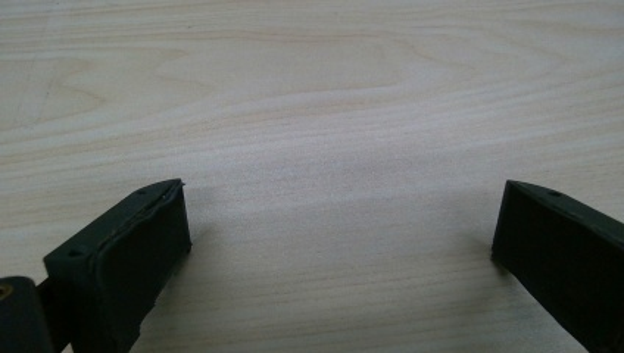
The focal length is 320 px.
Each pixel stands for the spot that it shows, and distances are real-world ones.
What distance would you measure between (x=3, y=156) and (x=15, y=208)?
0.91 inches

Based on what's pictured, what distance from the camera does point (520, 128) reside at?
0.388 ft

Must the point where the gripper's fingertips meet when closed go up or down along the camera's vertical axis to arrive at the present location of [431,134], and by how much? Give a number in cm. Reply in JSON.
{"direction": "up", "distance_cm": 2.3}

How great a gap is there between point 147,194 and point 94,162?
53 millimetres

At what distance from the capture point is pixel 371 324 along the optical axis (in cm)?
9.1

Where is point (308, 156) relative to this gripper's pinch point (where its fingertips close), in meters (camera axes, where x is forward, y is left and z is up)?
(0.001, 0.011, 0.015)

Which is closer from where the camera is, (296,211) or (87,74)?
(296,211)

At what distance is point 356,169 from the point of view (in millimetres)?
112

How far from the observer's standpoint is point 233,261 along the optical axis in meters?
0.10

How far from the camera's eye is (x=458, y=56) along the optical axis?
0.440 feet

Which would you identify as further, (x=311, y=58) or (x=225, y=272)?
(x=311, y=58)

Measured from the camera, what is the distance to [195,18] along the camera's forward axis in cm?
14.6

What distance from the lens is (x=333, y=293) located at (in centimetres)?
9.5

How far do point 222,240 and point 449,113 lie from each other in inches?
3.71

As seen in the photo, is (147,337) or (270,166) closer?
(147,337)

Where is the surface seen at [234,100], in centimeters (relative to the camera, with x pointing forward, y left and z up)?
(12.5, 3.0, 3.0)

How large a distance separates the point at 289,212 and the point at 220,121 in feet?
0.15

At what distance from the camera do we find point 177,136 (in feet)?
0.39

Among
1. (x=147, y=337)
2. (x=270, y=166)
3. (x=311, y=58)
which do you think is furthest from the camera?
(x=311, y=58)

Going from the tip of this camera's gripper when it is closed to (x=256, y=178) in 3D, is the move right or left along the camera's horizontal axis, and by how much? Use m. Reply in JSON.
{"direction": "left", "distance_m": 0.029}

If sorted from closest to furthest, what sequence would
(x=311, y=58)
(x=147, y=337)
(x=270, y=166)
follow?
(x=147, y=337) → (x=270, y=166) → (x=311, y=58)

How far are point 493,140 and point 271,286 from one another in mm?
93

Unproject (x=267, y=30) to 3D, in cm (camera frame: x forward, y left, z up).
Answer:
(14.2, 2.0, 6.5)

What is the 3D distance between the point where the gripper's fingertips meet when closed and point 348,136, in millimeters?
23

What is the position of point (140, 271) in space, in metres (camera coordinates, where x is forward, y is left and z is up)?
(0.068, 0.037, -0.020)

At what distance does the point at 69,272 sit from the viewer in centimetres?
5.6

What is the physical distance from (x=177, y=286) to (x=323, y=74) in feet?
0.31
